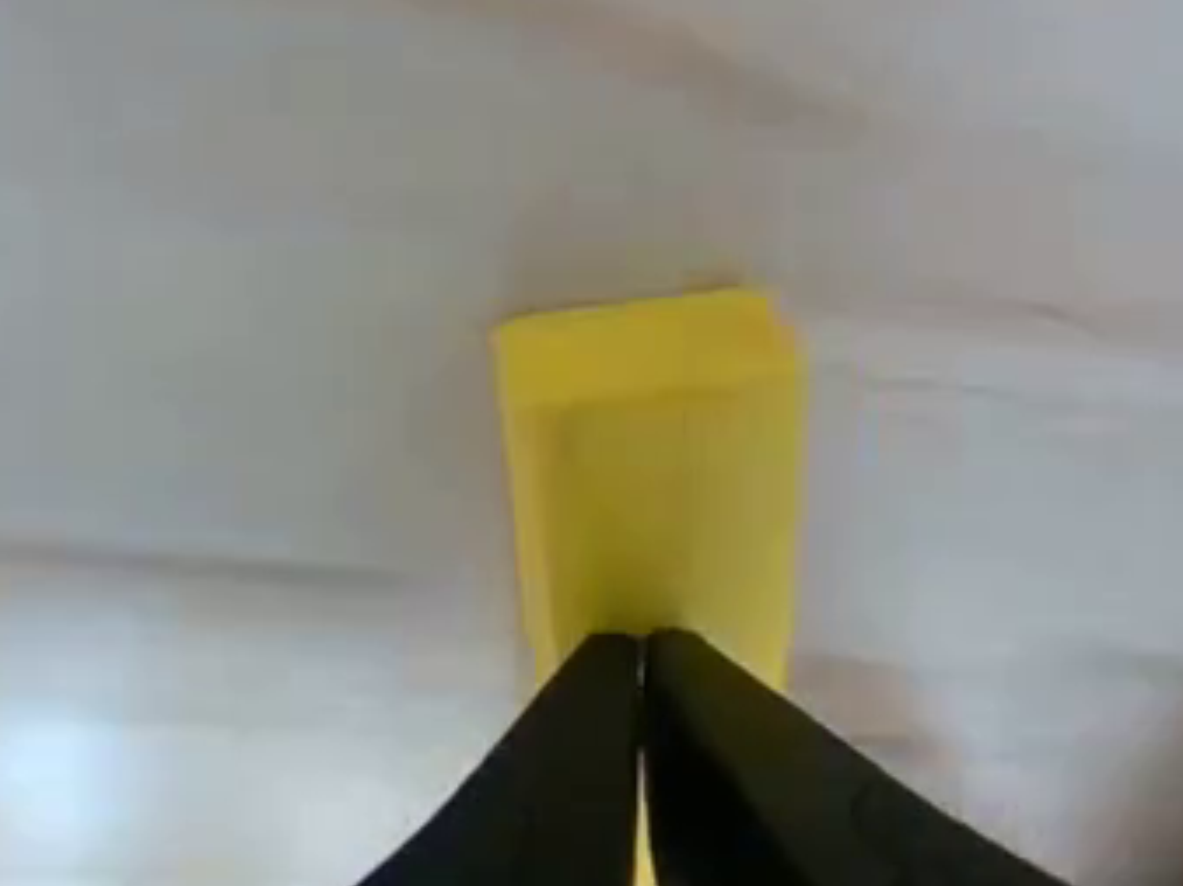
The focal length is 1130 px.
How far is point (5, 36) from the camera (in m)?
0.083
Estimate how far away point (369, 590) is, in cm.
11.8
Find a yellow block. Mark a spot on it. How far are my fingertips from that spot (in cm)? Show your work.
Where the fingertips would meet: pixel (641, 682), depth ≈ 10.9 cm
Yellow block: pixel (649, 386), depth ≈ 9.8 cm
Ahead = object depth − fingertip depth = 9.8 − 10.9 = -1.1 cm
Right of the fingertips ≈ 0.0 cm
Down from the fingertips ≈ -2.7 cm
Straight-line distance = √(ahead² + right² + down²) = √((-1.1)² + 0.0² + (-2.7)²) = 2.9 cm
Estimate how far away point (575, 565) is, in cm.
10.6
